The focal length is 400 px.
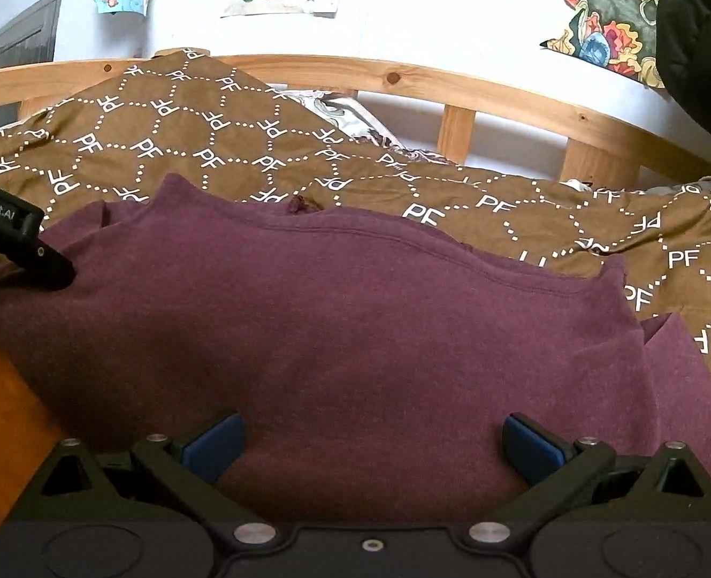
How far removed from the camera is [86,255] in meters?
0.228

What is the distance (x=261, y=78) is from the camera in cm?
61.5

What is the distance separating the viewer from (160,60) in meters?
0.459

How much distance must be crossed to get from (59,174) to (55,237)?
11.2cm

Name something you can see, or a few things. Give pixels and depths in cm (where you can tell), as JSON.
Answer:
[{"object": "maroon garment", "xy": [346, 338]}, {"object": "wooden bed rail", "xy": [475, 92], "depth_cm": 52.3}]

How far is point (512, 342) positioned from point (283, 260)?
14.8cm

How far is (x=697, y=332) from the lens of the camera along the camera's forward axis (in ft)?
0.711

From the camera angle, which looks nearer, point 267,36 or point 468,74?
point 468,74

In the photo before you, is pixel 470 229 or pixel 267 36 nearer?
pixel 470 229

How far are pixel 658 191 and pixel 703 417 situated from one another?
405 mm

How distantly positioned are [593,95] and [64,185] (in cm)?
72.6

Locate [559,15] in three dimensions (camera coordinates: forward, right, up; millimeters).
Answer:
(477, 322, 459)

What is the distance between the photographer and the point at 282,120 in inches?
19.62

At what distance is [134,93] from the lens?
0.405m

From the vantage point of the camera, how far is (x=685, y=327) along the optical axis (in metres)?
0.187

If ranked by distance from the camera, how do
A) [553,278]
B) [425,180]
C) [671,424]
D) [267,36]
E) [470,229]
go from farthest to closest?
[267,36] > [425,180] > [470,229] > [553,278] > [671,424]

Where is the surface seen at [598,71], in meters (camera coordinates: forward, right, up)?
(0.491, 0.387, 0.365)

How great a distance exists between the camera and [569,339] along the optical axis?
21.1 cm
